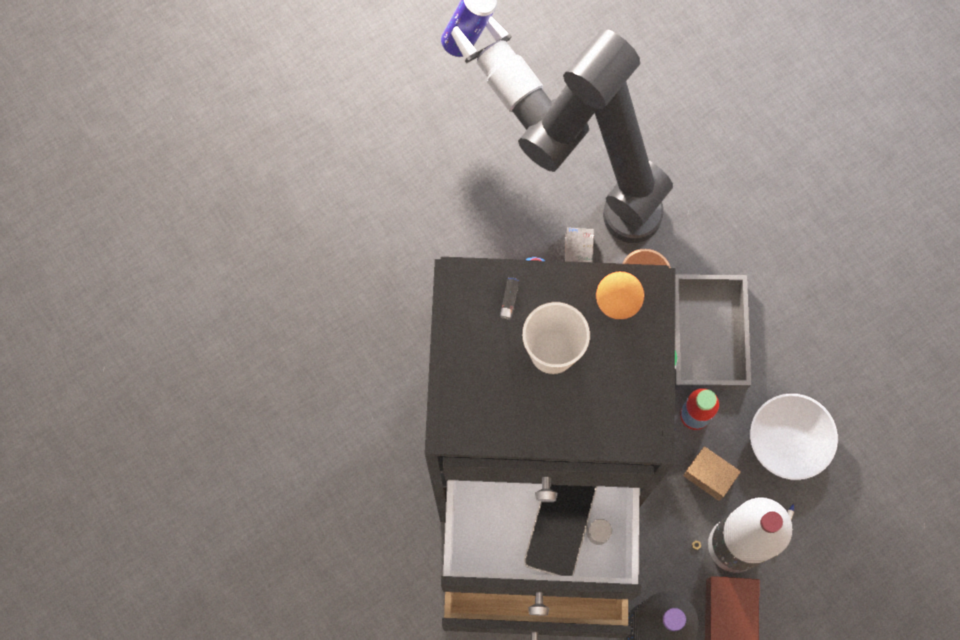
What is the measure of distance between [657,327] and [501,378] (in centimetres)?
20.1

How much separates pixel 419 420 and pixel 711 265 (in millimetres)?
565

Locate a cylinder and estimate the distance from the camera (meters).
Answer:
(599, 532), 1.894 meters

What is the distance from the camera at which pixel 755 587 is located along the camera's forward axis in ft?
7.390

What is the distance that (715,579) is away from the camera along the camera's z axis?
225.6 centimetres

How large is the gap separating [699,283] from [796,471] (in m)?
0.353

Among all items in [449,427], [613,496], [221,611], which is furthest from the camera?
[221,611]

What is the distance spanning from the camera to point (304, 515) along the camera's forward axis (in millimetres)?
2343

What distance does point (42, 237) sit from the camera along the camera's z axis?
2468 mm

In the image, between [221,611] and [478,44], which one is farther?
[478,44]

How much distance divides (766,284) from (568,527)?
0.719 m

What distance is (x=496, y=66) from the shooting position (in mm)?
2225

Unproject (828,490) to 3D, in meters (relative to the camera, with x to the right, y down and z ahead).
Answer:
(0.572, 0.280, 2.352)

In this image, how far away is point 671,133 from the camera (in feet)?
8.254

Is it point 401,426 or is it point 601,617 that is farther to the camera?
point 401,426

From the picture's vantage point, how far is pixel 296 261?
2.456m

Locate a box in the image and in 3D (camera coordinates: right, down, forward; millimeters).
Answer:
[711,473], at (373, 248, 2312)

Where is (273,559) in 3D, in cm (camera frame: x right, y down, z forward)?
(-33.5, 38.8, 232.4)

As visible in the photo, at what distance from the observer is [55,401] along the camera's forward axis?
2393mm
